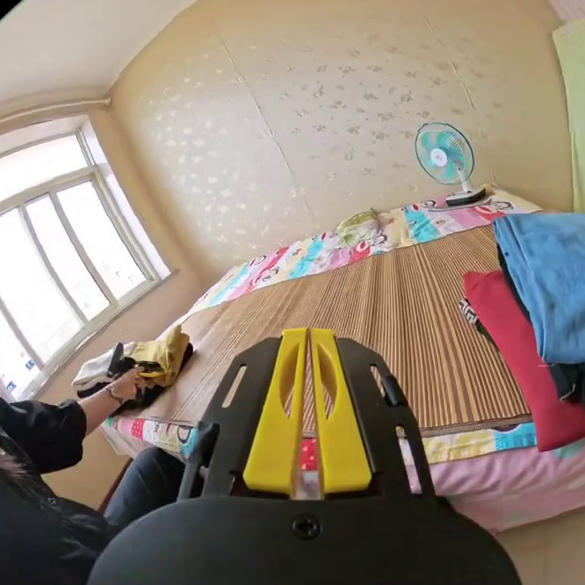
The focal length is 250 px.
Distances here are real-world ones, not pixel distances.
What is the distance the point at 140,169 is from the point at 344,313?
2.757 metres

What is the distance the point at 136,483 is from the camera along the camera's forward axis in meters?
0.441

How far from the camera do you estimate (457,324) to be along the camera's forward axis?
0.485 meters

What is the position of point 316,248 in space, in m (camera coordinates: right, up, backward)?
(0.165, 0.311, -1.716)

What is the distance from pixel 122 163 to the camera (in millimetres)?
2109

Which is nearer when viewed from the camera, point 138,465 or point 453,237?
point 138,465

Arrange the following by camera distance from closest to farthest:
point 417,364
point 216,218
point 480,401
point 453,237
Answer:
1. point 480,401
2. point 417,364
3. point 453,237
4. point 216,218

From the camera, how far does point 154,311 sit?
83.49 inches

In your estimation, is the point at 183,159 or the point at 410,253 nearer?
the point at 410,253

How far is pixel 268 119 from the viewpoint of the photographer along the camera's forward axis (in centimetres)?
169.2

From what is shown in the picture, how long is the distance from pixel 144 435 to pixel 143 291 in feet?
6.073

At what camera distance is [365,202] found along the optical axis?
1.779 metres

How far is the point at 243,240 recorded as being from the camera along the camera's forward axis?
228.9 cm

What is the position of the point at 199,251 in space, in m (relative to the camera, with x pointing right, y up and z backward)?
(-0.975, 0.451, -2.528)

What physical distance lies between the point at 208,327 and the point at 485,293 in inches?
48.12

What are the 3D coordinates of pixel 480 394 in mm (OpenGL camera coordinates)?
(314, -157, -312)

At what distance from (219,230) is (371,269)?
176.9 cm

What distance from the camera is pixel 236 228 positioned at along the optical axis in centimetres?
226.1

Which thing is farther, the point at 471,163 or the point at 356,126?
the point at 356,126

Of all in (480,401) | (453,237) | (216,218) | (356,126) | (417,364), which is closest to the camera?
(480,401)

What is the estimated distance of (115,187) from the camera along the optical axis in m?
2.096

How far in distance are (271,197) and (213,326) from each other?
4.105 feet

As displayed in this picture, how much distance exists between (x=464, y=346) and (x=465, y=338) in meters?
0.025
